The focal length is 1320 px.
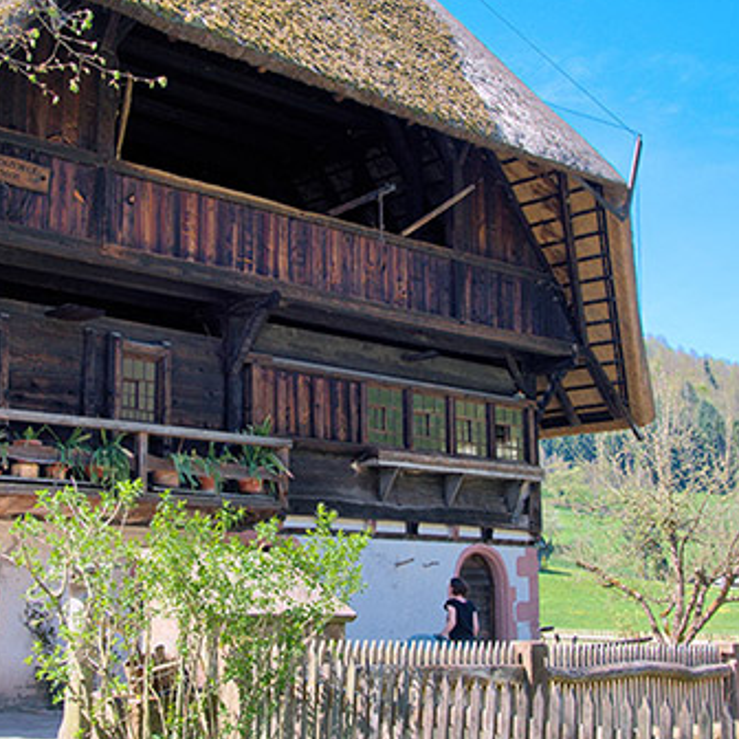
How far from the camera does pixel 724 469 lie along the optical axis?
31917 mm

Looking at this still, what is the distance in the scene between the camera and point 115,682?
8.06 m

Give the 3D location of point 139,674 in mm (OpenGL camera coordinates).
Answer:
(-1588, -2104, -9056)

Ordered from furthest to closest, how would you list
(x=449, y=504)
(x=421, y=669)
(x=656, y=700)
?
(x=449, y=504) → (x=656, y=700) → (x=421, y=669)

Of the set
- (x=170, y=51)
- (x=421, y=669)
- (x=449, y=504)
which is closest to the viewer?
(x=421, y=669)

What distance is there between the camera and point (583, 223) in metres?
20.4

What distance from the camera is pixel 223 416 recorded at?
1730 cm

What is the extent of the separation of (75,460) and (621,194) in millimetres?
9172

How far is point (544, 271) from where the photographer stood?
68.8ft

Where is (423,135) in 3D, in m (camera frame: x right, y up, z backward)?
(0.79, 3.48, -19.57)

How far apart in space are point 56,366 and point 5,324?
0.83 metres

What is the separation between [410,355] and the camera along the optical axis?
19897mm

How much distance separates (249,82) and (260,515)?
5.91m

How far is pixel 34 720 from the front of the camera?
13.7 m

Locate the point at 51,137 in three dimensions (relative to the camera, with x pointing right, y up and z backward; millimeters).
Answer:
(-3655, 2673, -14914)

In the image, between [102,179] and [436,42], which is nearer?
[102,179]

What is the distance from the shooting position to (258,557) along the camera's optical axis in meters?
8.24

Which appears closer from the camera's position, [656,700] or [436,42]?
[656,700]

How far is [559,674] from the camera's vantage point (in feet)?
40.1

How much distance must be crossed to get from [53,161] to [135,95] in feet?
11.1

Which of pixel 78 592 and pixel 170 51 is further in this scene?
pixel 170 51

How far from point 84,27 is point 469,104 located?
11.2 meters

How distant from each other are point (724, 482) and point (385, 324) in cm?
1611
